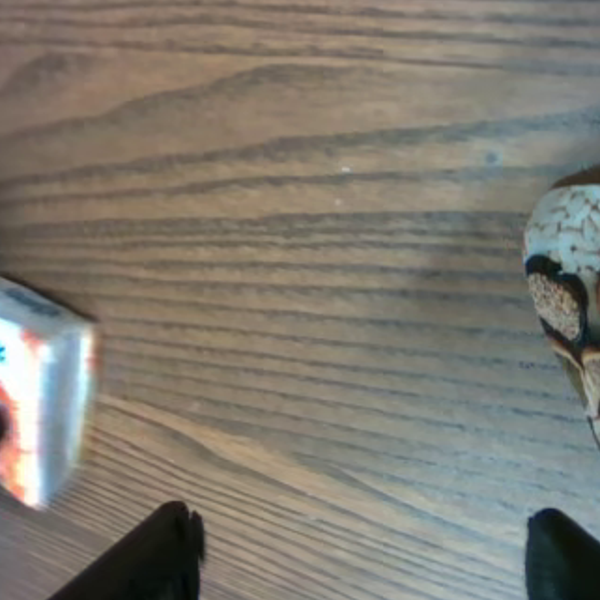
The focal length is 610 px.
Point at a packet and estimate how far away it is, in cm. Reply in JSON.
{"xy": [15, 342], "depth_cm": 19.9}
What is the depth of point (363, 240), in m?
0.17
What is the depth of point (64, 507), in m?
0.26
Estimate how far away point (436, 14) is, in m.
0.14
